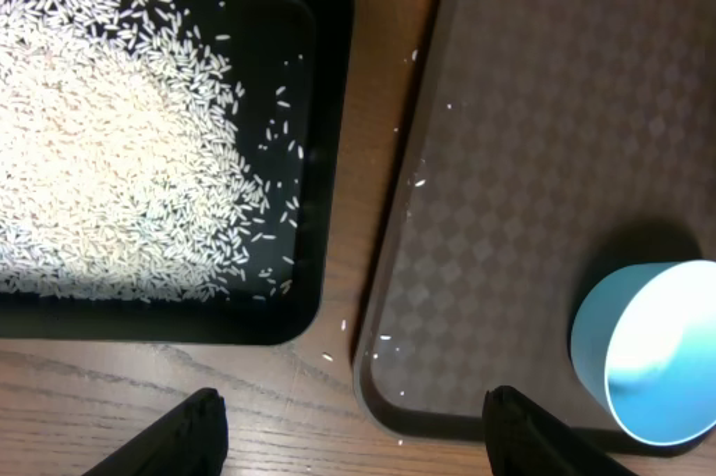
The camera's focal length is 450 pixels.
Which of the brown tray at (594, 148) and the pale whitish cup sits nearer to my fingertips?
The brown tray.
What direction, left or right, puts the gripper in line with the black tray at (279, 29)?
Left.
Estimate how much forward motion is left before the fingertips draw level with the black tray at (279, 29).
191 mm.
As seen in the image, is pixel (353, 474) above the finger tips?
No.
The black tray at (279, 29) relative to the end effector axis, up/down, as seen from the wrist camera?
Up: 73 mm.
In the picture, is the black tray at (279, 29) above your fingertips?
Yes.
